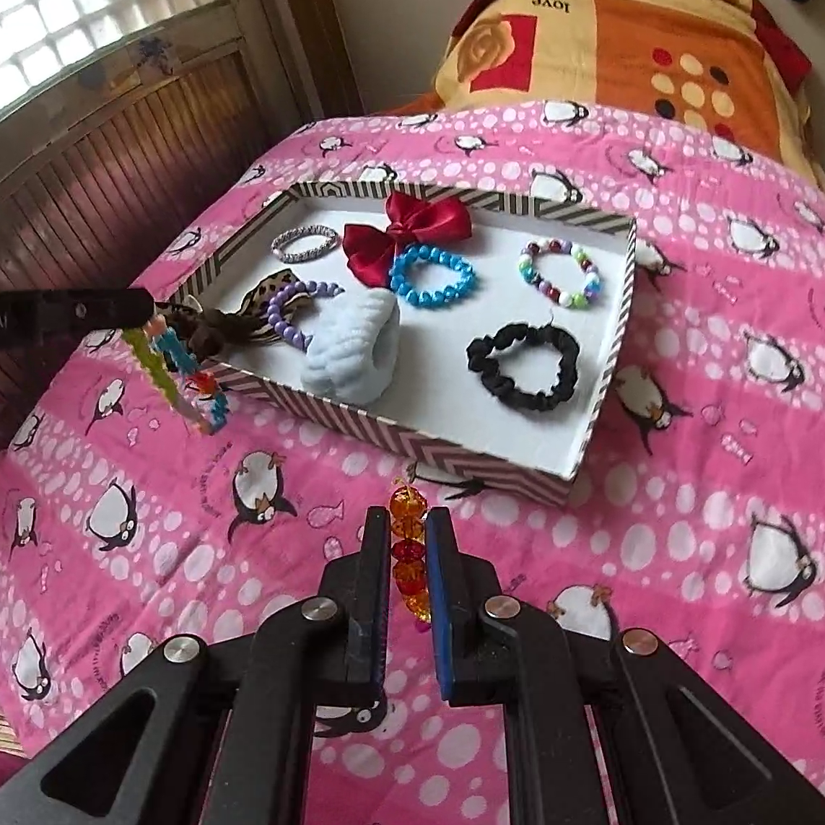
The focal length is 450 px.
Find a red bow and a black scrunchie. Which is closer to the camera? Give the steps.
Red bow: at (415, 220), depth ≈ 34.3 cm
Black scrunchie: at (499, 386), depth ≈ 24.3 cm
Compare the depths: 24.3 < 34.3
Answer: black scrunchie
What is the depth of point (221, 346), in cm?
27.0
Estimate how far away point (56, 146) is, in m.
0.364
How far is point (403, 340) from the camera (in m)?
0.294
